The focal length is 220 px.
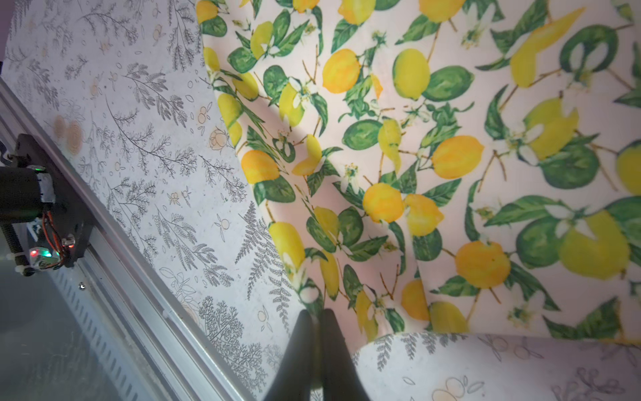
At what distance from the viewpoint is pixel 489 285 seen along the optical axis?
0.12 metres

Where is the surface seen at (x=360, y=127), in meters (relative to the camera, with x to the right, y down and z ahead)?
(0.027, -0.040, 0.140)

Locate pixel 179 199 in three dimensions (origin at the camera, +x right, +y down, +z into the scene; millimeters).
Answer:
(-126, 3, 207)

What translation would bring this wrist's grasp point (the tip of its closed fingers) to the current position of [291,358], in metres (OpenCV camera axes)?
(-0.007, -0.004, -0.027)

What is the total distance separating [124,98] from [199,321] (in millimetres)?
226

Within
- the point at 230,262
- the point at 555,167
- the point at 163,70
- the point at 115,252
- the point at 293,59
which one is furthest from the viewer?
the point at 115,252

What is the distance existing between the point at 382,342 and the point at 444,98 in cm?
13.8

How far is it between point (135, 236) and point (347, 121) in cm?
23.9

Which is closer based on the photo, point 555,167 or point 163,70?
point 555,167

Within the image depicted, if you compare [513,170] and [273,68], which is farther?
[273,68]

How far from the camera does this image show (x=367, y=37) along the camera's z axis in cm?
13.5

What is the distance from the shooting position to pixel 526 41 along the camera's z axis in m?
0.11

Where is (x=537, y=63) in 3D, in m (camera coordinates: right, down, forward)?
(0.105, -0.059, 0.106)

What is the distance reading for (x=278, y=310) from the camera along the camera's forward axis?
0.550ft

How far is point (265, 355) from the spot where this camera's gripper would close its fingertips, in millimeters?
108

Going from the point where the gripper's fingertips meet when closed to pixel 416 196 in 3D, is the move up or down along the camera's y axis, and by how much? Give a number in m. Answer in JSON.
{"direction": "up", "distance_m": 0.050}

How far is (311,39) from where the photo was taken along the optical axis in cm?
14.9

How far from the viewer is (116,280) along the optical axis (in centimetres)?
24.3

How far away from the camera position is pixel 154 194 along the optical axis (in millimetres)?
220

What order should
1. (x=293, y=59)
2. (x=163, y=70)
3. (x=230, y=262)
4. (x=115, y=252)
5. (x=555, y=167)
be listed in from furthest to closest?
(x=115, y=252) > (x=163, y=70) > (x=230, y=262) > (x=293, y=59) > (x=555, y=167)

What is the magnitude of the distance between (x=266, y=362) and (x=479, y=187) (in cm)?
18.3

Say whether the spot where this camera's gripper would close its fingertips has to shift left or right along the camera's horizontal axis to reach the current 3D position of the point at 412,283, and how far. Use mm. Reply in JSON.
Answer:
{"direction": "right", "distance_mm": 56}

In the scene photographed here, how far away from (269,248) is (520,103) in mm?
168

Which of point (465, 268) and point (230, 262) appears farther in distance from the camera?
point (230, 262)

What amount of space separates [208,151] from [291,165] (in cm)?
9.0

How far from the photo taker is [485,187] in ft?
0.38

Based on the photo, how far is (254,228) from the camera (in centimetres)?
17.5
